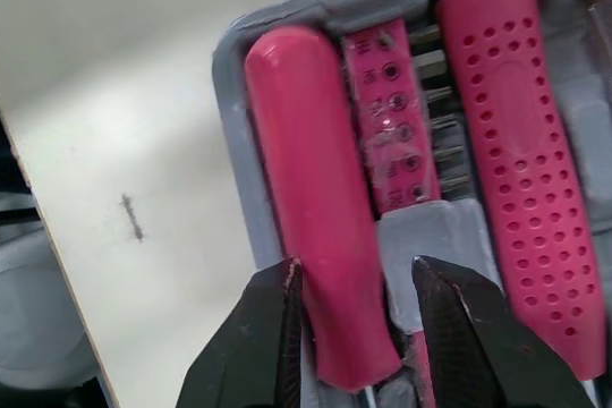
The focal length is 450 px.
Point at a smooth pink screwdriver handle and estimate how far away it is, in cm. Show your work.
Position in the image: (313, 201)
Endpoints: (283, 27), (361, 390)
Size in pixels = sqrt((361 - 283)**2 + (390 - 27)**2) = 371 px
Actual size ~ 9.2 cm
Depth = focal length * actual size / size in pixels = 450 * 9.2 / 371 = 11.2 cm
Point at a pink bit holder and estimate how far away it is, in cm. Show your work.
Position in the image: (391, 122)
Endpoints: (374, 27), (410, 205)
Size in pixels = sqrt((410 - 374)**2 + (205 - 27)**2) = 182 px
Actual size ~ 4.7 cm
Depth = focal length * actual size / size in pixels = 450 * 4.7 / 182 = 11.6 cm
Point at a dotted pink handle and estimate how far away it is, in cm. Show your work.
Position in the image: (528, 168)
Endpoints: (482, 187), (574, 166)
Size in pixels = sqrt((574 - 482)**2 + (187 - 166)**2) = 94 px
Actual size ~ 2.3 cm
Depth = focal length * actual size / size in pixels = 450 * 2.3 / 94 = 11.0 cm
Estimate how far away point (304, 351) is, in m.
0.121
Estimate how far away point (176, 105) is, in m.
0.143
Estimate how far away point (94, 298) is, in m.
0.158
